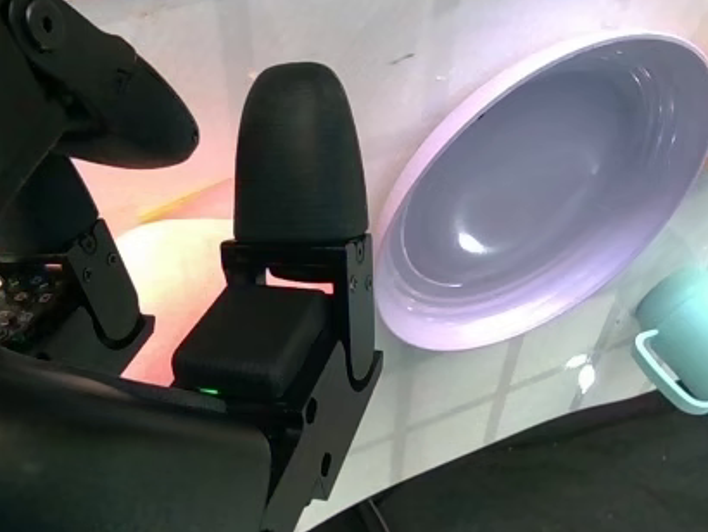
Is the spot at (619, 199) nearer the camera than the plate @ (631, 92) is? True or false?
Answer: false
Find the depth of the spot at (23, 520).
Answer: 59 mm
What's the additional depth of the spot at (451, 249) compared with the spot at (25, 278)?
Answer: 248 mm
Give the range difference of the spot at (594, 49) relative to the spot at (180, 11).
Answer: 70 mm
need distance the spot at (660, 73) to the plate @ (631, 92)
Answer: 17 mm
